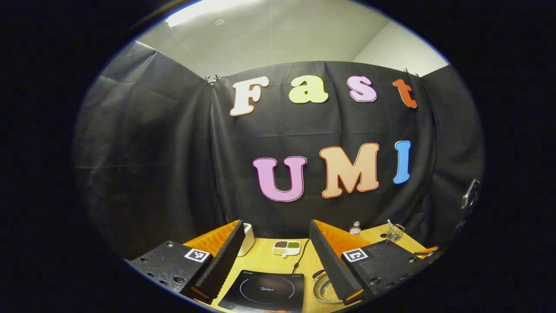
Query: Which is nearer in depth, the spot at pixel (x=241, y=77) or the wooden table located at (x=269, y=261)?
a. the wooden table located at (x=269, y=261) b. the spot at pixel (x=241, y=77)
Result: a.
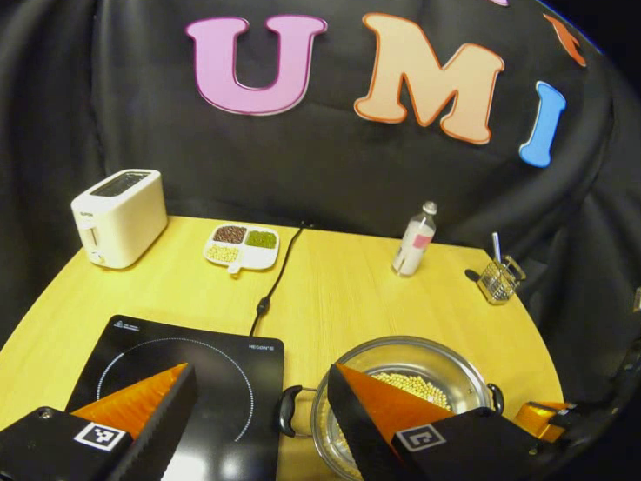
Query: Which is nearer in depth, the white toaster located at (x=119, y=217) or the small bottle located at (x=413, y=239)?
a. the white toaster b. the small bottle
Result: a.
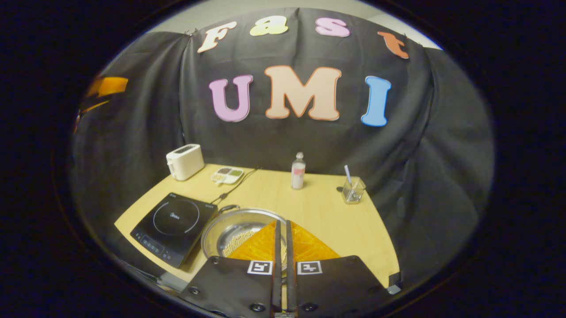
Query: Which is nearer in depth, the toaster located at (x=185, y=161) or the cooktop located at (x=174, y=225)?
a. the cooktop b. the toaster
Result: a.
